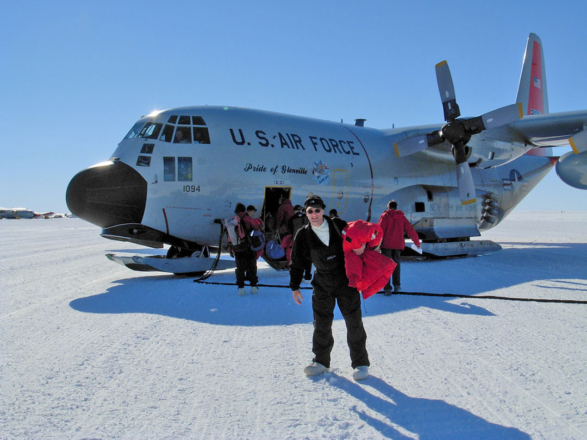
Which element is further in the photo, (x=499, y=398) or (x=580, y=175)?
(x=580, y=175)

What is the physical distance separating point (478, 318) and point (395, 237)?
2452 mm

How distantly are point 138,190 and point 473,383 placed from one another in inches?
279

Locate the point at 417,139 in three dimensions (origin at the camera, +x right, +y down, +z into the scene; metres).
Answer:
(3.43, -2.24, 12.09)

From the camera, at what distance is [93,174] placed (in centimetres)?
840

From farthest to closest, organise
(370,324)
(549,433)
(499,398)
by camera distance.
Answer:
(370,324) > (499,398) > (549,433)

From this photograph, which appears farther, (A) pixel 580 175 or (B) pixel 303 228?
(A) pixel 580 175

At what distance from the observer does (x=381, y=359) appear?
13.5 feet

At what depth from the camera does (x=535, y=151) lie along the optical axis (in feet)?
60.4

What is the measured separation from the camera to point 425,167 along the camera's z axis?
44.8 ft

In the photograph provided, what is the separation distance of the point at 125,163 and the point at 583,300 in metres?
8.37

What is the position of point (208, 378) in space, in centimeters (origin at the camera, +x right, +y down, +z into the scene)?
(-71, 133, 365)

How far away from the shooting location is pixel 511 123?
12.7 m

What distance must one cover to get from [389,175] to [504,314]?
7.40 meters

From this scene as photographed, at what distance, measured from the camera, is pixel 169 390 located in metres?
3.41

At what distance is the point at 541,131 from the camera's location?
501 inches

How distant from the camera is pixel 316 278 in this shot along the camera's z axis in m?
3.92

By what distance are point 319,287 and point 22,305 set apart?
505 cm

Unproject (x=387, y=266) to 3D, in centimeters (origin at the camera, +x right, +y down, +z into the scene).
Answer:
(80, 40, 372)

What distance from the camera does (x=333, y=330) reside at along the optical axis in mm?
5188

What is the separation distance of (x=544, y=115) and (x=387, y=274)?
11.4 m

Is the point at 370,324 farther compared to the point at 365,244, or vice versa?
the point at 370,324

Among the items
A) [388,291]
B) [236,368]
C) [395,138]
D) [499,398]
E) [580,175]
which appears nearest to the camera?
[499,398]
